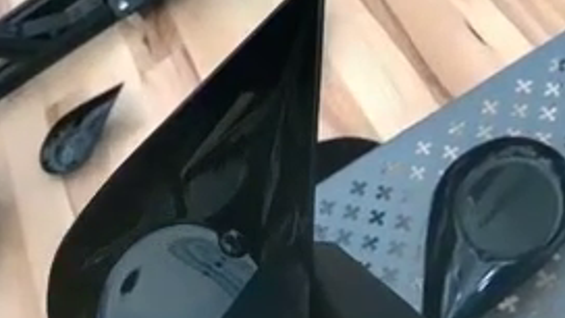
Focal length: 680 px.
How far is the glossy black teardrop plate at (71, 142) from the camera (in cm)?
56.3
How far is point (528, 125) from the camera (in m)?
0.270
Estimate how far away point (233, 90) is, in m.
0.114
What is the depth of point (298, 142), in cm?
11.1
